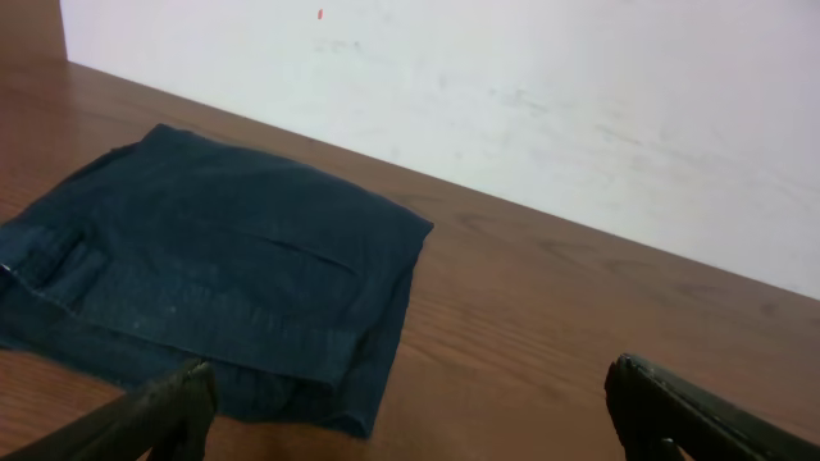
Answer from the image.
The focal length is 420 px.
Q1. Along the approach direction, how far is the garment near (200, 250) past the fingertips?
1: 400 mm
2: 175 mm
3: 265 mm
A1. 2: 175 mm

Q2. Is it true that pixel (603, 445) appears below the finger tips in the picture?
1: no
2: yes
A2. 2: yes

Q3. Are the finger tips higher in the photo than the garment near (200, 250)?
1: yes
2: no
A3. 2: no

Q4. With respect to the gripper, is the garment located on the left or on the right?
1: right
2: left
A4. 2: left

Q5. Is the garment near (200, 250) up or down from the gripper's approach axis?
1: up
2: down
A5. 2: down

